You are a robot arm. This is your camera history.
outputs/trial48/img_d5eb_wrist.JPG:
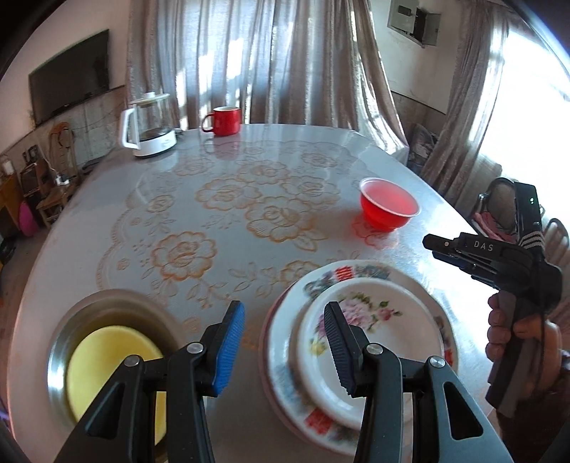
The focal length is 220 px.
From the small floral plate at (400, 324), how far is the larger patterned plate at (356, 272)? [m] 0.078m
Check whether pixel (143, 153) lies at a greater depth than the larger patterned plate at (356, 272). Yep
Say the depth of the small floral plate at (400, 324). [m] 0.204m
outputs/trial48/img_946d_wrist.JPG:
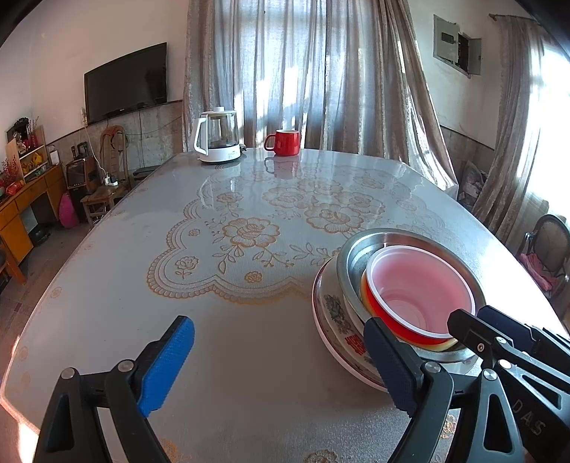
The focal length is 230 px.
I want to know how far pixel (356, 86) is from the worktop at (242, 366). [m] 1.958m
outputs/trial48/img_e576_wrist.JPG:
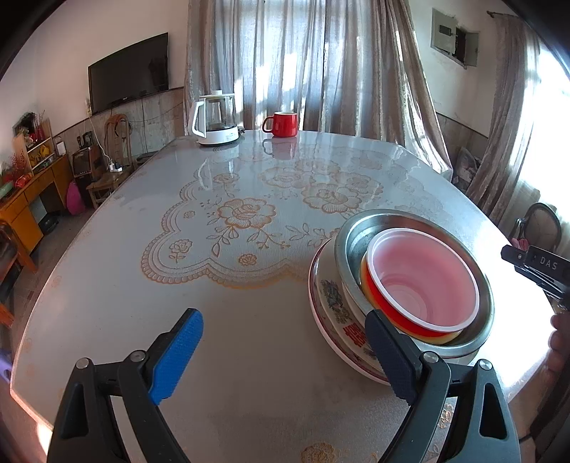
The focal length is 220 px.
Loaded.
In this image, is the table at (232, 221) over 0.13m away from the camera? Yep
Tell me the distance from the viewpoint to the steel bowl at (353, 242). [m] 0.189m
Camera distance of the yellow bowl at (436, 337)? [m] 0.114m
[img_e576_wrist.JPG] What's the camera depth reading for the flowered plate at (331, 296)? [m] 0.178m
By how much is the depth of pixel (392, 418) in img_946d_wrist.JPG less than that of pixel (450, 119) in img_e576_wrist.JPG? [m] 1.498m
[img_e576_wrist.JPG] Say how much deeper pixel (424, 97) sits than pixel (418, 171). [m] 0.693m
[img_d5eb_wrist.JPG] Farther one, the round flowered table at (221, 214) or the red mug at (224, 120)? The red mug
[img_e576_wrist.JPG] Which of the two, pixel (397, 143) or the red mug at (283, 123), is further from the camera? Pixel (397, 143)
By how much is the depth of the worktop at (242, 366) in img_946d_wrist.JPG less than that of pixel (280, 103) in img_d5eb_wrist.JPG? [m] 1.343m
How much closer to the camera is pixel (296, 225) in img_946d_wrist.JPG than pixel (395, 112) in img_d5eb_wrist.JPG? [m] 1.117m
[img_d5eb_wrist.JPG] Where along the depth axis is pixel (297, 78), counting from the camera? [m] 1.346m
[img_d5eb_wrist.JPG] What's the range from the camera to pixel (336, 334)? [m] 0.093m
